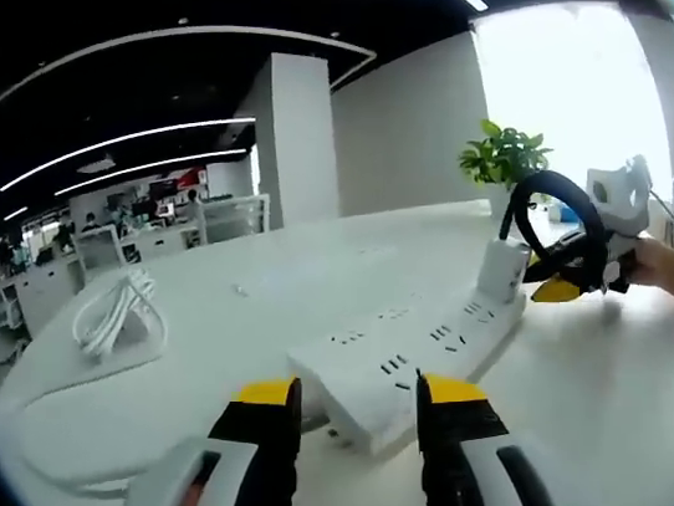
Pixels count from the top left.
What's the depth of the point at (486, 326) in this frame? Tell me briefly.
0.16 m, roughly.
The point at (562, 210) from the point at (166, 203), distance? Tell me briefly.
Close to 5.33 m.
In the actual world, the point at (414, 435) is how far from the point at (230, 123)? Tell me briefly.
Somewhere around 5.52 m.
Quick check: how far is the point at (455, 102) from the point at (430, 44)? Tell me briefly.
Straight line: 0.82 m.
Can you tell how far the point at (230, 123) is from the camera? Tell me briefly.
4.45 m.
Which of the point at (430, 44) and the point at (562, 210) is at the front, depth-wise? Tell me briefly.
The point at (562, 210) is nearer the lens.
